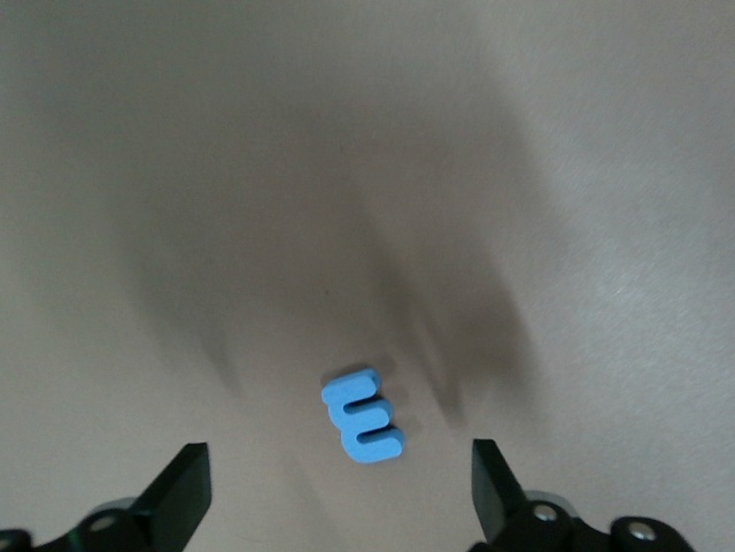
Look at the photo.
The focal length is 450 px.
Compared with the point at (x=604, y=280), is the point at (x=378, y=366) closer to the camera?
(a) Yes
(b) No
b
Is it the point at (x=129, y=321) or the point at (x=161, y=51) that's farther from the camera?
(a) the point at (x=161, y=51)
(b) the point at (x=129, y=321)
b
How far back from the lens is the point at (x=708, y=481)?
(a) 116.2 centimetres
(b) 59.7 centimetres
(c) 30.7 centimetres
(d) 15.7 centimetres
d
